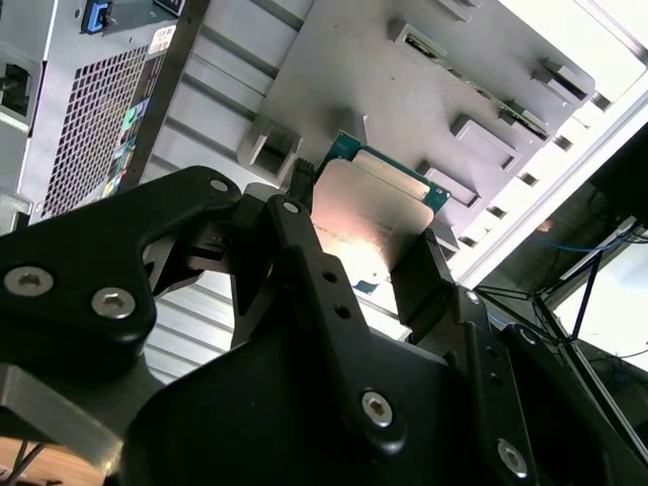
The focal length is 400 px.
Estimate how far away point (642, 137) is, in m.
1.105
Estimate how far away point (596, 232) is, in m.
1.353
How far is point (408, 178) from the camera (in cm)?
14.4
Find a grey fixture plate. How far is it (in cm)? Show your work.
Location: (345, 65)
Opposite edges: (300, 30), (538, 148)
Span in the image = √((538 - 300)² + (148 - 30)²) = 266 px
Physical span ≈ 21.7 cm
Distance from the camera = focal length · physical span / span in the image = 400 · 21.7 / 266 = 32.6 cm
